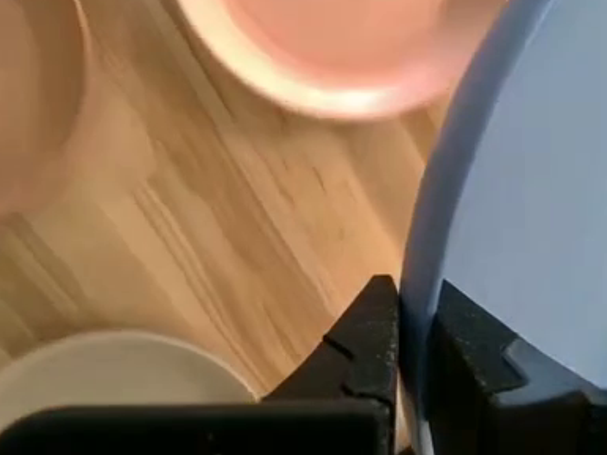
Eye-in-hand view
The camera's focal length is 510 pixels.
Q: Which sits in front relative to the camera, the spot at (x=428, y=230) or the spot at (x=401, y=106)?
A) the spot at (x=428, y=230)
B) the spot at (x=401, y=106)
A: A
Q: Report the point-to-point distance between the spot at (x=568, y=76) and the spot at (x=405, y=315).
A) 36 mm
B) 71 mm
A: B
Q: Figure out whether the spot at (x=525, y=326) or the spot at (x=405, y=315) is nearer the camera.
A) the spot at (x=525, y=326)
B) the spot at (x=405, y=315)
A: B
Q: Guess how far the spot at (x=560, y=342) is from the lens.
A) 140 mm
B) 277 mm
A: A
Q: Estimate the distance from the camera to the spot at (x=568, y=76).
A) 46 mm
B) 72 mm
C) 113 mm
A: C
Q: Along the viewing direction, how far away is the spot at (x=300, y=292)?
A) 340 mm
B) 214 mm
A: A
Q: How far does the spot at (x=401, y=106) sit from the spot at (x=525, y=326)?
A) 426 mm
B) 213 mm
C) 106 mm
A: B
